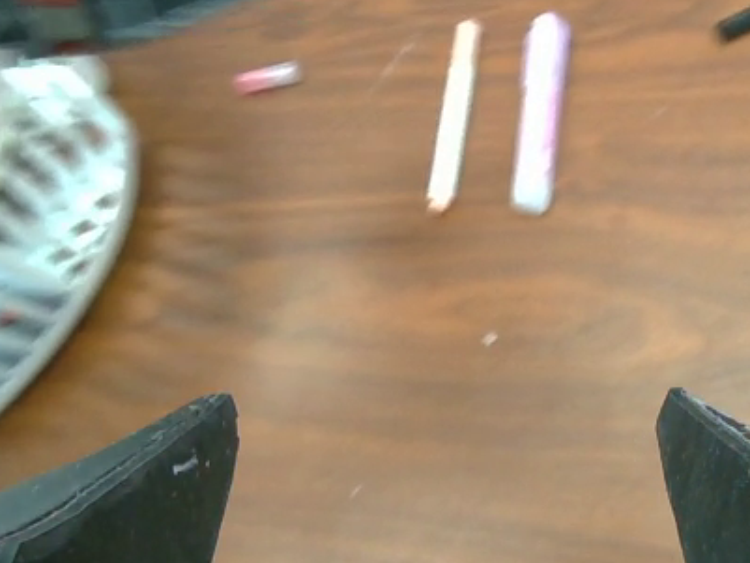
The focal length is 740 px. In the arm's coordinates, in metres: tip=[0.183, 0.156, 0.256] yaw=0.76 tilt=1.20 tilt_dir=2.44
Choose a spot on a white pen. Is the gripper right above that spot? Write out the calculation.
White pen: pixel (462, 64)
Spot straight below the gripper: (575, 501)
Error right in the picture ≈ -0.053 m
Error up in the picture ≈ 0.258 m
Picture right, in the arm's axes = (cos(yaw), sin(yaw)) = (cos(0.76), sin(0.76)) = (0.725, 0.689)
Picture up, in the arm's axes = (-sin(yaw), cos(yaw)) = (-0.689, 0.725)
Move = error right × picture right + error up × picture up = -0.053 × (0.725, 0.689) + 0.258 × (-0.689, 0.725) = (-0.216, 0.151) m
New position = tip + move = (0.183, 0.156) + (-0.216, 0.151) = (-0.033, 0.307) m
Distance to move = √((-0.216)² + 0.151²) = 0.264 m
Lined up (within 0.02 m)? 0.264 ≥ 0.02, so no
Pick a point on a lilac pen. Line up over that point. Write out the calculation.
Lilac pen: pixel (545, 49)
Spot straight below the gripper: (575, 501)
Error right in the picture ≈ -0.002 m
Error up in the picture ≈ 0.250 m
Picture right, in the arm's axes = (cos(yaw), sin(yaw)) = (cos(0.76), sin(0.76)) = (0.725, 0.689)
Picture up, in the arm's axes = (-sin(yaw), cos(yaw)) = (-0.689, 0.725)
Move = error right × picture right + error up × picture up = -0.002 × (0.725, 0.689) + 0.250 × (-0.689, 0.725) = (-0.174, 0.180) m
New position = tip + move = (0.183, 0.156) + (-0.174, 0.180) = (0.009, 0.336) m
Distance to move = √((-0.174)² + 0.180²) = 0.250 m
Lined up before the move (within 0.02 m)? 0.250 ≥ 0.02, so no
